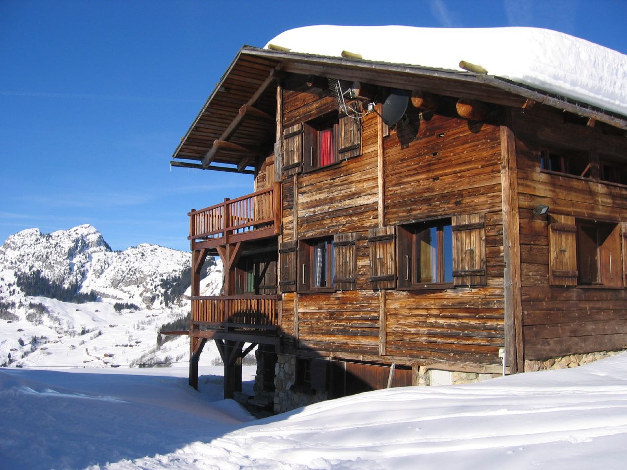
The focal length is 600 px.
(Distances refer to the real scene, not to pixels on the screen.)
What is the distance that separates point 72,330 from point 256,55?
146 feet

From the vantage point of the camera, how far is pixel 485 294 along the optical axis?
9.58 metres

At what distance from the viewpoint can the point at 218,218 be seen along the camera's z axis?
16.7 meters

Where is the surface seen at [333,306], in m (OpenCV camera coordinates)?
(0.43, 1.50, 12.59)

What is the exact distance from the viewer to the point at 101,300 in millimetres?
75562

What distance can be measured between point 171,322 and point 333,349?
42131mm

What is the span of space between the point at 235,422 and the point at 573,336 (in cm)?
645

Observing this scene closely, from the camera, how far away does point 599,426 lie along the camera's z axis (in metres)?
5.06

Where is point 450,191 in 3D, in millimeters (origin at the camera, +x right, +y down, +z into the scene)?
(2351, -750, 10273)

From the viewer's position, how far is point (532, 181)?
9.73 metres

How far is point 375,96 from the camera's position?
468 inches

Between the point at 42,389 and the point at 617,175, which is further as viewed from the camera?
the point at 617,175

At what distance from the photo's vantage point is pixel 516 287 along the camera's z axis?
9219 mm

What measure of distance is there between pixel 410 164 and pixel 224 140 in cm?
812

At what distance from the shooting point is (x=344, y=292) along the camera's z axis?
1234 cm

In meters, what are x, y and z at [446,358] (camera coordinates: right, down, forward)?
(2.25, 2.09, 10.15)

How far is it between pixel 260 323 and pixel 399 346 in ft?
15.3

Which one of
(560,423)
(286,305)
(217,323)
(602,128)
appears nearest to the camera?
(560,423)

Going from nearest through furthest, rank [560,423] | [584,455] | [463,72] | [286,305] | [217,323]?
[584,455]
[560,423]
[463,72]
[286,305]
[217,323]

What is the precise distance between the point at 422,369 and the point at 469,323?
135 centimetres

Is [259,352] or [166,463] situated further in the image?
[259,352]

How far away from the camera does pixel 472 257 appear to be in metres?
9.69

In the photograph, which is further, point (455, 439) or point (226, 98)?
point (226, 98)
